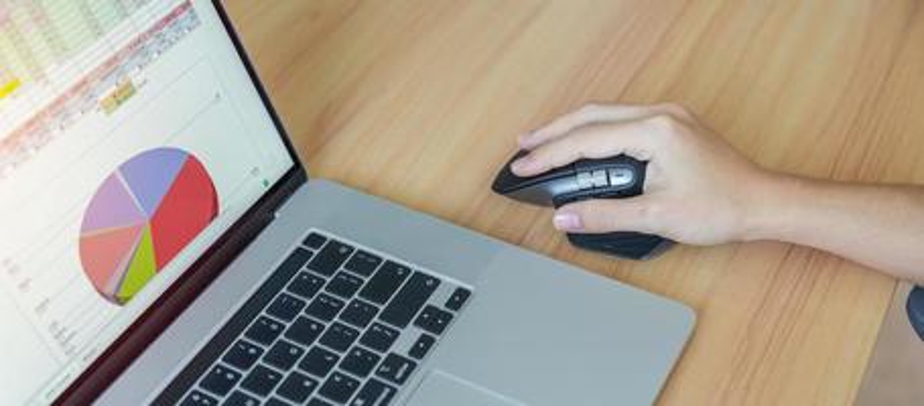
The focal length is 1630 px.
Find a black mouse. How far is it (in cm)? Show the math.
Position in the image: (583, 189)
Edges: (504, 165), (673, 242)
Span in the image = √((673 − 504)² + (242 − 165)²) = 186 px
True span ≈ 11.3 cm
Depth = focal length × true span / span in the image = 1630 × 11.3 / 186 = 99.0 cm
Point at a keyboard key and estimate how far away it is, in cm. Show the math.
Position in the image: (409, 299)
Edges: (388, 321), (431, 277)
Span in the image = √((431 − 388)² + (321 − 277)²) = 62 px
True span ≈ 3.6 cm
Depth = focal length × true span / span in the image = 1630 × 3.6 / 62 = 94.6 cm
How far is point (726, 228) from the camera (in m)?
0.966
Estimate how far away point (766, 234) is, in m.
0.971
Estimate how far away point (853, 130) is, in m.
1.051
